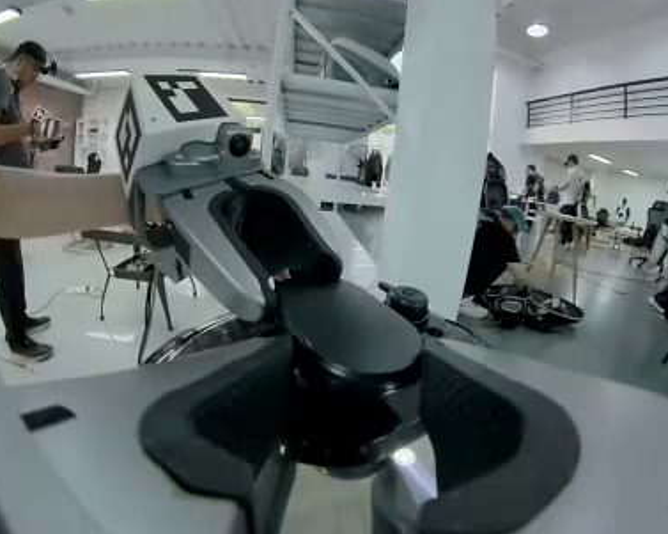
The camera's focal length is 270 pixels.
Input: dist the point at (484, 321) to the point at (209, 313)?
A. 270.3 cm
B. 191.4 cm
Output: B
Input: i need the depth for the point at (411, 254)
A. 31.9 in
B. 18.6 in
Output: A
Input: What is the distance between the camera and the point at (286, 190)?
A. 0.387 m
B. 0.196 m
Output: B
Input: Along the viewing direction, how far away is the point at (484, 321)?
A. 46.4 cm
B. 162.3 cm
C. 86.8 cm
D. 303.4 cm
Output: B
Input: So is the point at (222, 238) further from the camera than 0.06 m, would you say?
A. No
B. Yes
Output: B
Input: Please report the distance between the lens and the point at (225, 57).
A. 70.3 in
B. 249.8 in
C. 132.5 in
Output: C
